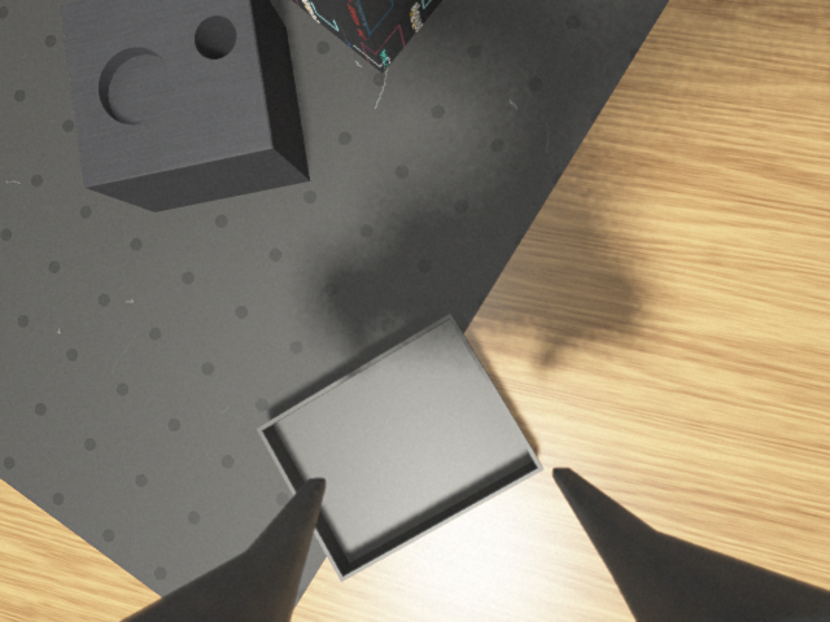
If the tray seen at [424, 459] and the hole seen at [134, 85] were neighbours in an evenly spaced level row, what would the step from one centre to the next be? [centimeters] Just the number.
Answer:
16.5
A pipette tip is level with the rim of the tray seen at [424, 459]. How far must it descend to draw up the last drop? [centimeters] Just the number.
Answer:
1.1
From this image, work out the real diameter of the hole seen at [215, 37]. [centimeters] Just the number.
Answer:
1.6
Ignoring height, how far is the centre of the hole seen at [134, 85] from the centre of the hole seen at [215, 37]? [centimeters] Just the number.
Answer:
3.5
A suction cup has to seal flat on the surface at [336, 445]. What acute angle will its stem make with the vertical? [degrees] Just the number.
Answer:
0
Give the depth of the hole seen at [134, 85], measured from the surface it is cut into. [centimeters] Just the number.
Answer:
0.5
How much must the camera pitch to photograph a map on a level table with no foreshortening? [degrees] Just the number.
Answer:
6
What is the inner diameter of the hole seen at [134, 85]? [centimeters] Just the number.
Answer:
2.9
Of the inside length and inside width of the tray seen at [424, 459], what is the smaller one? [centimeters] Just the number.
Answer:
6.7
